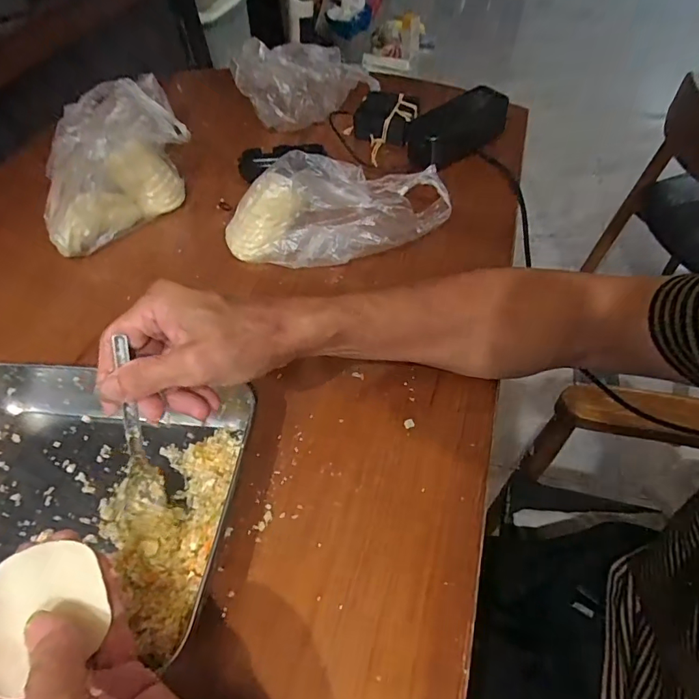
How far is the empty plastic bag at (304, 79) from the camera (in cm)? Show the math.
Endpoints: (235, 84), (379, 84)
True size: about 19.1 cm
Size in pixels = 379 - 235 = 144 px
Focal length: about 450 px
Depth = focal length * true size / size in pixels = 450 * 19.1 / 144 = 59.7 cm
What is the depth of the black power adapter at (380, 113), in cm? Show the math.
Endpoints: (353, 116), (416, 116)
True size: about 8.8 cm
Size in pixels = 416 - 353 = 63 px
Depth = focal length * true size / size in pixels = 450 * 8.8 / 63 = 62.9 cm
